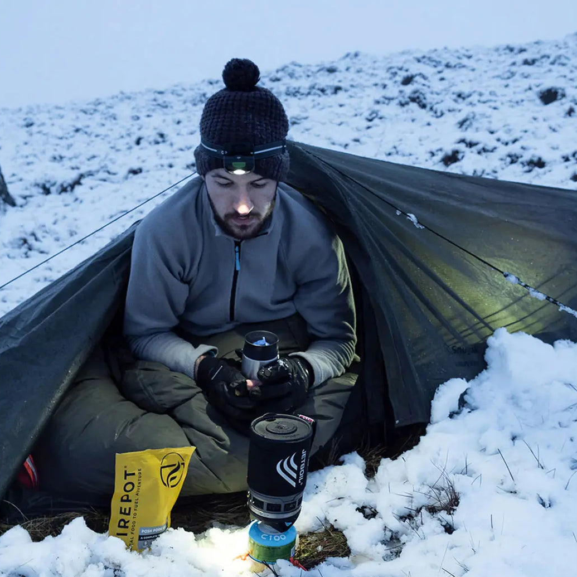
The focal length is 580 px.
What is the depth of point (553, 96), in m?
8.18
